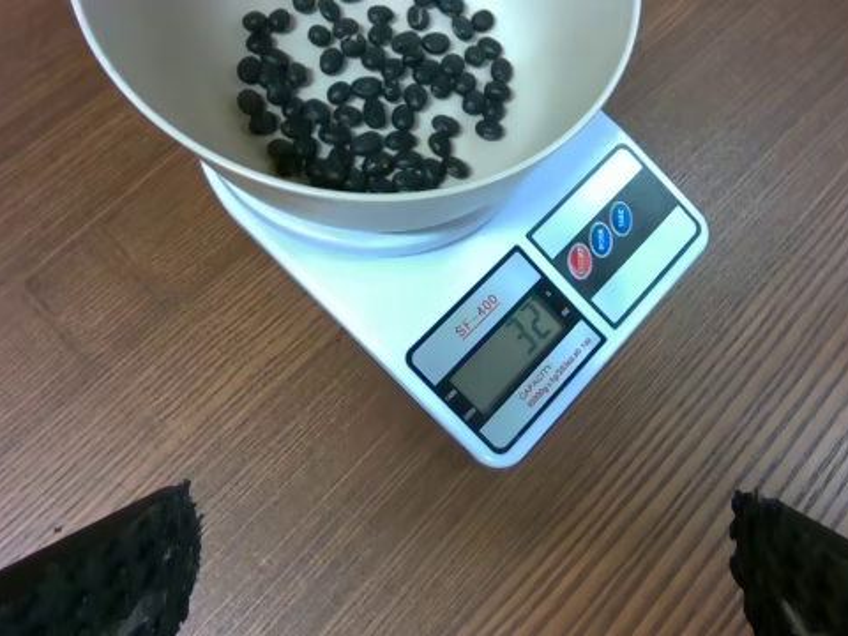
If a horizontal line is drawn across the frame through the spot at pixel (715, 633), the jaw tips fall above it.
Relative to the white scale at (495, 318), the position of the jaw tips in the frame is lower.
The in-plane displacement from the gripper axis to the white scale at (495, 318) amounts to 1cm right and 3cm down.
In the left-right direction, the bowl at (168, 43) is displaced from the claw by 10cm left.
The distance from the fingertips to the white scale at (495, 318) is 14cm.
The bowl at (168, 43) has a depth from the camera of 19cm.
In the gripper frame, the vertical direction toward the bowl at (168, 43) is up.
